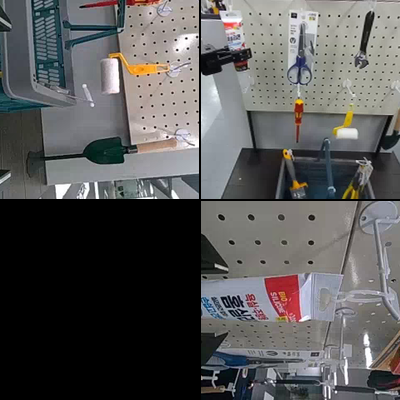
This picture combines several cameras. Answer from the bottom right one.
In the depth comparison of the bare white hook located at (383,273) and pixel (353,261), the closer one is the bare white hook located at (383,273).
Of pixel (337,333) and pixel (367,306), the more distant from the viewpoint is pixel (337,333).
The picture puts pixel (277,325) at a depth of thirty-six centimetres.
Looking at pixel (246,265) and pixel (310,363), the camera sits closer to pixel (246,265).
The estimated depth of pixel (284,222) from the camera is seventeen centimetres.
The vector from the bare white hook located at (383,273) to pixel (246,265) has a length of sixteen centimetres.
